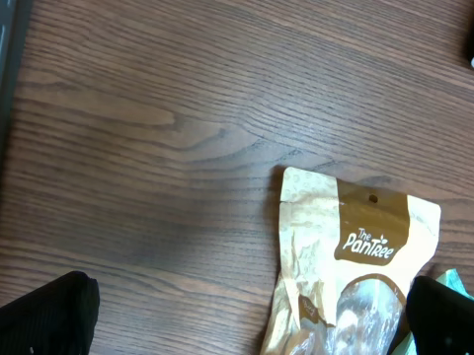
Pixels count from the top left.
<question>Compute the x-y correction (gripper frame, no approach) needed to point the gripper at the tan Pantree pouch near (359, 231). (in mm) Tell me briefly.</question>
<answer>You'd move 82 mm to the right and 66 mm down.</answer>
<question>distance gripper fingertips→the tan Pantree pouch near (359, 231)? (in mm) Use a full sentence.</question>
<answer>From the end effector fingertips to the tan Pantree pouch near (359, 231) it is 162 mm.</answer>
